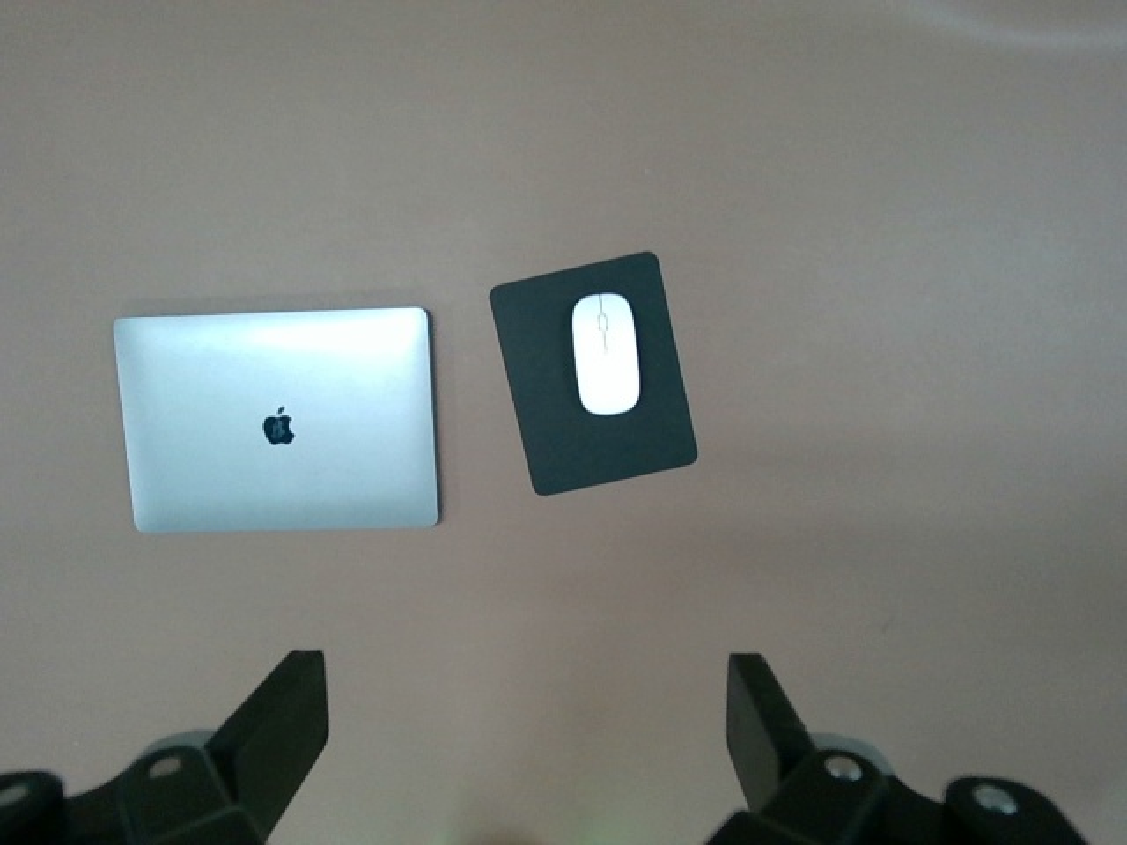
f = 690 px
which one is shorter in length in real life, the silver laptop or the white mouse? white mouse
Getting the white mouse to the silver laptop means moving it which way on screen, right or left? left
